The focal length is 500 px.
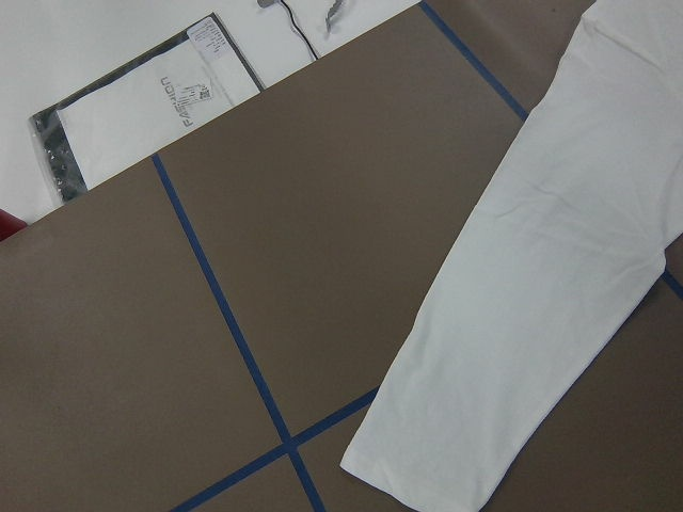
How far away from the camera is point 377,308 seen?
0.520m

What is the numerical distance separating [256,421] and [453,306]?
23.0 cm

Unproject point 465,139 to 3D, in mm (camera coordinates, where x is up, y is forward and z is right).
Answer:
(138, 571, 142)

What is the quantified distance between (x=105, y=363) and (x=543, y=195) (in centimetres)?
51.1

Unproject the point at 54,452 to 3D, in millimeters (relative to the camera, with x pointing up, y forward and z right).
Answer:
(-205, 523, -304)

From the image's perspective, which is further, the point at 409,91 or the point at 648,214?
the point at 409,91

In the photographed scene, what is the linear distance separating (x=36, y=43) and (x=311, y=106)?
60.1cm

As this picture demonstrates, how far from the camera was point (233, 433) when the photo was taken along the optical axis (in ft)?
1.640

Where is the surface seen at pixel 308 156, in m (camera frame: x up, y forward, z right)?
(0.124, 0.598, -0.040)

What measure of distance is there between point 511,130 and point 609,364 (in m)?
0.271

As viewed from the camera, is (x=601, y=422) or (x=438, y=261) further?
(x=438, y=261)

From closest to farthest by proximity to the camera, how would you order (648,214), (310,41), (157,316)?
1. (648,214)
2. (157,316)
3. (310,41)

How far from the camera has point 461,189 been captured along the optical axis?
1.805 ft

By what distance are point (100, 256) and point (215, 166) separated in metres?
0.174

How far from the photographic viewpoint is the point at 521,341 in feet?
1.587

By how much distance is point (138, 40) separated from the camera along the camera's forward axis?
85.0 cm

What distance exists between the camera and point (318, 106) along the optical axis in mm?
622

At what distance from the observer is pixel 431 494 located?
0.451 m

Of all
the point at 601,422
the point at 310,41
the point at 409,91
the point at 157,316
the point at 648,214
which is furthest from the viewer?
the point at 310,41

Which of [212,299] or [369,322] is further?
[212,299]

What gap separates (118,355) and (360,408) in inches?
10.78

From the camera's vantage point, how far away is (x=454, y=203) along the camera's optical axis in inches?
21.49

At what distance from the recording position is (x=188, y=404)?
0.517 metres
